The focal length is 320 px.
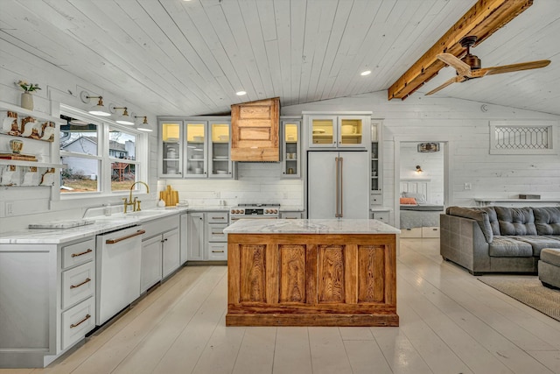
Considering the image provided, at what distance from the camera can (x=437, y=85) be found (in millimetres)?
5531

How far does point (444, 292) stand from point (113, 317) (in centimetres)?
346

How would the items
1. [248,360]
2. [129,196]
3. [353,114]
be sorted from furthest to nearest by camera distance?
[353,114], [129,196], [248,360]

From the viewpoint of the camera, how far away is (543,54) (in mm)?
4074

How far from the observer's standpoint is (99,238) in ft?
8.43

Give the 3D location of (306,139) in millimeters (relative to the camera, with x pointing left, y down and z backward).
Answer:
(-419, -741, -4961)

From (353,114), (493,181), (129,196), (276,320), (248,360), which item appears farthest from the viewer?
(493,181)

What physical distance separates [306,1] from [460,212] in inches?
148

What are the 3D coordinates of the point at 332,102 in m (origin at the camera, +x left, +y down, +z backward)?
(-0.97, -1.55, -5.82)

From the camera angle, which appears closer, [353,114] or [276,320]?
[276,320]

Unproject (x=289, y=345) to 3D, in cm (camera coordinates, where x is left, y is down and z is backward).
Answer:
(-7, 121, -242)

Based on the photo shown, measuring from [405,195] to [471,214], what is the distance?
16.4 feet

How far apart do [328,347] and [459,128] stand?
528cm

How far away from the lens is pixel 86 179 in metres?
3.59

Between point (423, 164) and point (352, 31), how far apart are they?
7.54 meters

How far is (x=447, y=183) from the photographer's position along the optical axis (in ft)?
19.7

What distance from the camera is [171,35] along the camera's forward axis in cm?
255

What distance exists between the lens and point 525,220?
186 inches

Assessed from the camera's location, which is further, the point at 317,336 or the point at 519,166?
the point at 519,166

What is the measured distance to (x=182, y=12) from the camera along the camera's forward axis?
2.27 m

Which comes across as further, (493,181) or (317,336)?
(493,181)

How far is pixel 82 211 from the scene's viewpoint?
329 cm

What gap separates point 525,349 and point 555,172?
518 cm
